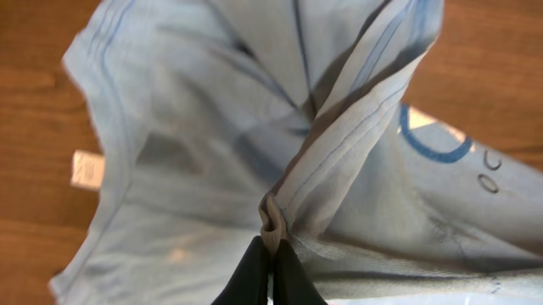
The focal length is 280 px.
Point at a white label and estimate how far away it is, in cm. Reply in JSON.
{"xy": [87, 161], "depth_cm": 20.6}
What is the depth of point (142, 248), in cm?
22.4
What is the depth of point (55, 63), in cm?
18.7
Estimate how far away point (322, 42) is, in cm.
18.2
